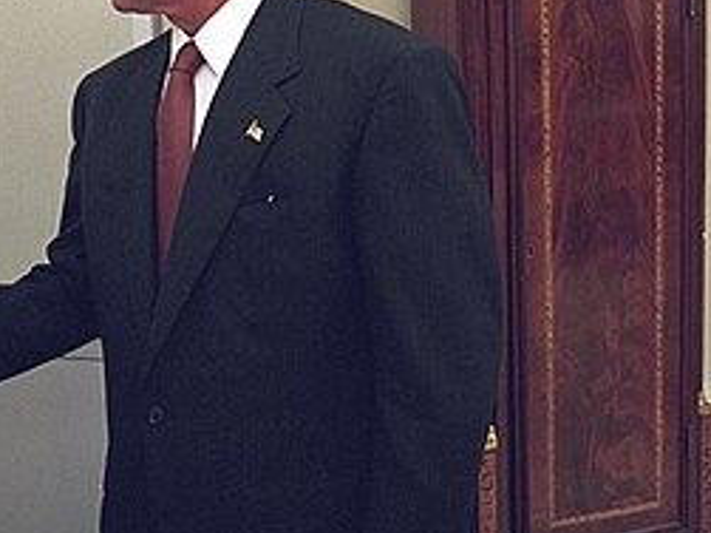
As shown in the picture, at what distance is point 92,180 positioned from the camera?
4.66 feet

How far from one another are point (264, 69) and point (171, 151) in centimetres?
15

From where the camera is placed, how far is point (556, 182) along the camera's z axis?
5.88ft

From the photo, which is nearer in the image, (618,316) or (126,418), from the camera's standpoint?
(126,418)

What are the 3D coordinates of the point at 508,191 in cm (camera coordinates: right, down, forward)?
(20, -10, 176)

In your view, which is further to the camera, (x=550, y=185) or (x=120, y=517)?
(x=550, y=185)

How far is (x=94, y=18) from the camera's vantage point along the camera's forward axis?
6.62ft

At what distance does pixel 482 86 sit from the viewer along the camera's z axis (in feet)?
5.63

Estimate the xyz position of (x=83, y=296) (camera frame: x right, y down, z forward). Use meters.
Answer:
(-0.34, 0.04, 1.60)

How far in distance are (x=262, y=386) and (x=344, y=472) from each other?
13cm

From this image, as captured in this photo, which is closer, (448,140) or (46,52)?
(448,140)

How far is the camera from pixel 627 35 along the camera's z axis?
1783 millimetres

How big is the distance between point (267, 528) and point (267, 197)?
346mm

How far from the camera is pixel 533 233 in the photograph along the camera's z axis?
1.79 metres

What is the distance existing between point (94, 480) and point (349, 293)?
0.98 meters

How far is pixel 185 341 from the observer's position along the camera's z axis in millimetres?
1321

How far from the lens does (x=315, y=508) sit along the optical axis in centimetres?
136

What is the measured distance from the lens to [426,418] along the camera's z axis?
131 cm

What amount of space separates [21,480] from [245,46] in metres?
1.13

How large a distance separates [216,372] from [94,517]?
95 centimetres

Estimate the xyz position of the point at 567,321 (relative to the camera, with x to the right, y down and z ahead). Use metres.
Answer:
(0.29, 0.07, 1.85)
